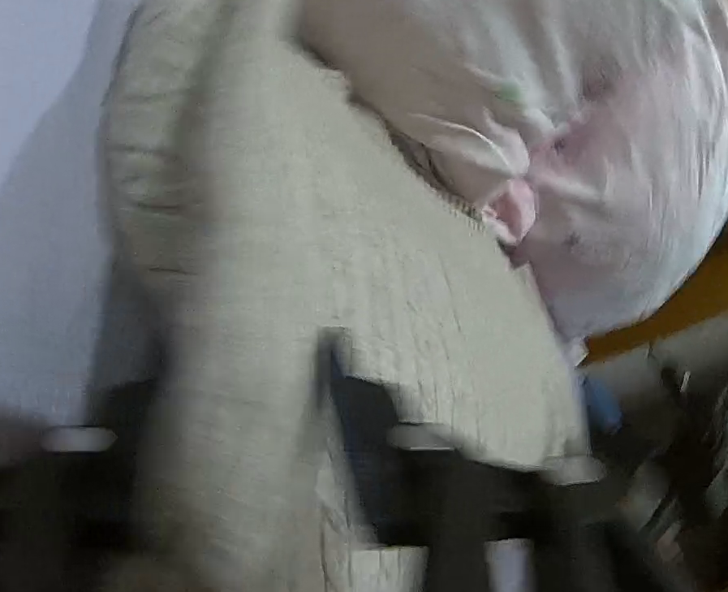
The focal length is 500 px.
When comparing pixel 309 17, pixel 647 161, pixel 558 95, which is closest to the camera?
pixel 309 17

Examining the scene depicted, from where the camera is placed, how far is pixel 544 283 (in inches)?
20.36

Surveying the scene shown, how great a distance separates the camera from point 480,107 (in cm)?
26.6

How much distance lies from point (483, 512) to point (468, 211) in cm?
29.8

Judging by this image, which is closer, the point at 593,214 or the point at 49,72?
the point at 49,72

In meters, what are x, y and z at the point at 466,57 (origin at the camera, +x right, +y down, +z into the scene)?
(0.056, -0.115, 0.227)

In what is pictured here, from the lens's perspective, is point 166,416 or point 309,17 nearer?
point 166,416

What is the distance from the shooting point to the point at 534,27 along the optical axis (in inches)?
8.82

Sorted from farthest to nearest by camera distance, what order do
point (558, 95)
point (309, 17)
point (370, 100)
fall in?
1. point (558, 95)
2. point (370, 100)
3. point (309, 17)

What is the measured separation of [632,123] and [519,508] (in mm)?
422

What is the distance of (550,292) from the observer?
542 millimetres

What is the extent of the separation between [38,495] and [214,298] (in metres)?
0.050

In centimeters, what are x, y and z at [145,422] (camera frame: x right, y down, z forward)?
(-3.6, 2.3, 7.8)

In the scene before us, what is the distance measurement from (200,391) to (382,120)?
21.4 centimetres

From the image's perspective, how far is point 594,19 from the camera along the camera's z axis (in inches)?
9.30

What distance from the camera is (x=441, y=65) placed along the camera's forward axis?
22.9 centimetres

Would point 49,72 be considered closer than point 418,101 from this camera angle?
Yes

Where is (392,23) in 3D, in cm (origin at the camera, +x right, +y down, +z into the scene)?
(1.7, -11.9, 20.0)

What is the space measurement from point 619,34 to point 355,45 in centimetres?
18.3

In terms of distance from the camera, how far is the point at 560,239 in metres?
0.443

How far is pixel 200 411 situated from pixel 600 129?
0.426m

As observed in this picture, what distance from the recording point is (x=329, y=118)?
19.6 centimetres

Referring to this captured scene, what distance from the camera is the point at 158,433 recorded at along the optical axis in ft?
0.258
